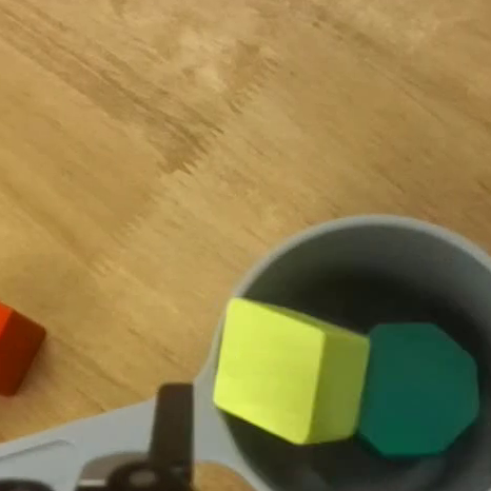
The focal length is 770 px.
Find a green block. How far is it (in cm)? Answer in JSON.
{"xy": [421, 388], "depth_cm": 21.7}
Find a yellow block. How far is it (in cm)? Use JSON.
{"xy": [287, 374], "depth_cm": 19.0}
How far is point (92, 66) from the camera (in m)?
0.293
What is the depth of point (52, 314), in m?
0.277
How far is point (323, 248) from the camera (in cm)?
21.3
